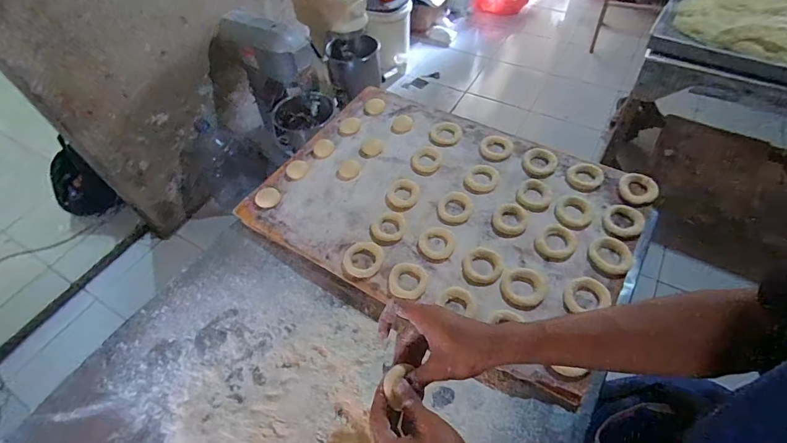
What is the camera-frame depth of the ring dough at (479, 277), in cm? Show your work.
Edges: (461, 267), (503, 267)
Physical size across the line of sight ≈ 6.3 cm
Size in pixels = 503 - 461 = 42 px
Focal length ≈ 390 px
Distance from the camera = focal length × physical size / size in pixels = 390 × 6.3 / 42 = 58.5 cm
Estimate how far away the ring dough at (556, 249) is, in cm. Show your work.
Edges: (533, 243), (577, 243)
Physical size across the line of sight ≈ 6.7 cm
Size in pixels = 577 - 533 = 44 px
Distance from the camera = focal length × physical size / size in pixels = 390 × 6.7 / 44 = 59.4 cm
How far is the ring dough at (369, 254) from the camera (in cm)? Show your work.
Edges: (342, 259), (383, 259)
Physical size across the line of sight ≈ 6.6 cm
Size in pixels = 383 - 342 = 41 px
Distance from the camera = focal length × physical size / size in pixels = 390 × 6.6 / 41 = 62.8 cm
